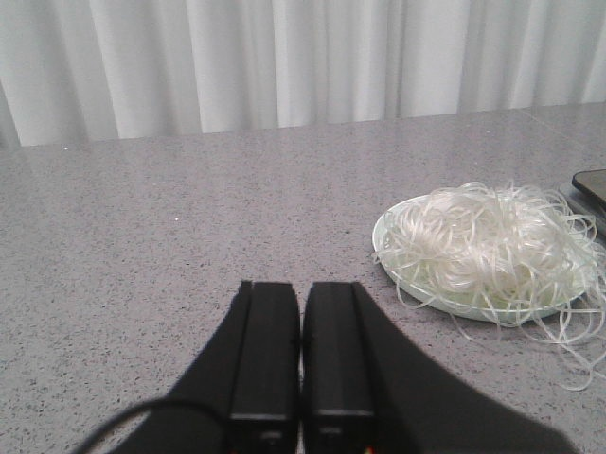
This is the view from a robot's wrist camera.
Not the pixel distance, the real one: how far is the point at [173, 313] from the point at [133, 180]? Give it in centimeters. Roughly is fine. About 29 centimeters.
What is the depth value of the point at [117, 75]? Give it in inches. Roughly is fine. About 28 inches.
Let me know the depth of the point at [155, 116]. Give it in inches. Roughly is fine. About 30 inches.
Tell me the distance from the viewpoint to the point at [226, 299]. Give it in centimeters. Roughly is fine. About 39 centimeters.
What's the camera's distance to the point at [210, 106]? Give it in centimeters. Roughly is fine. About 74 centimeters.
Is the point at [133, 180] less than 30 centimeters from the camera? No.
